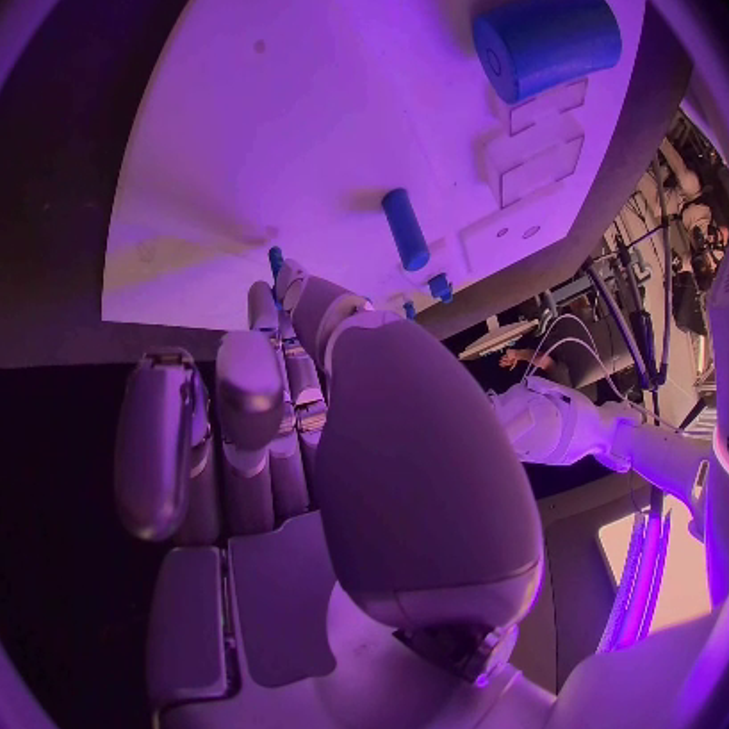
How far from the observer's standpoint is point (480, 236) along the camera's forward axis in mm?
214

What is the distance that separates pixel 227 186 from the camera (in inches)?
3.47

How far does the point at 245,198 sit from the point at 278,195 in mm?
17

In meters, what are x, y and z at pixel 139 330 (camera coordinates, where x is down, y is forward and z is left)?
(-0.023, 0.142, 0.183)

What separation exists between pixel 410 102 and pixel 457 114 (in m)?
0.030

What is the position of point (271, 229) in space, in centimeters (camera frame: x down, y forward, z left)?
(-6.4, 12.5, 5.3)

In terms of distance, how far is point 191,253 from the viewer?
0.367 feet

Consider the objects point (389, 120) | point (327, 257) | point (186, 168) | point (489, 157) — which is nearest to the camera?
point (186, 168)

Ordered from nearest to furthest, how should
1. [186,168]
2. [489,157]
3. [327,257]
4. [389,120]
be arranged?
[186,168]
[389,120]
[489,157]
[327,257]

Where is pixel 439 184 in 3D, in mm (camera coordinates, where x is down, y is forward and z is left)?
(-99, 144, -53)

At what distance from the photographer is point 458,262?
10.10 inches

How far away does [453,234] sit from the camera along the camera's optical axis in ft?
0.669

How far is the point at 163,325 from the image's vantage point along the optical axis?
0.154 m

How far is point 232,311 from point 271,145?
13.2 centimetres

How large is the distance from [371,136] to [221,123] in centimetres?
7.0

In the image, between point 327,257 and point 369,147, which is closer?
point 369,147

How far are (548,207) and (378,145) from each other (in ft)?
0.708

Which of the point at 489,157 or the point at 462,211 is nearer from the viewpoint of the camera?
the point at 489,157

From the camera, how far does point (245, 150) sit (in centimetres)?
7.7

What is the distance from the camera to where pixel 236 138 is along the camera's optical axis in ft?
0.233

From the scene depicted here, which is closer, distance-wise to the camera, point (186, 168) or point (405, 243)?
point (186, 168)

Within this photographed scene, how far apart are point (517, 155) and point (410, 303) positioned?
19.9cm

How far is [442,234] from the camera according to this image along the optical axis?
0.651 ft
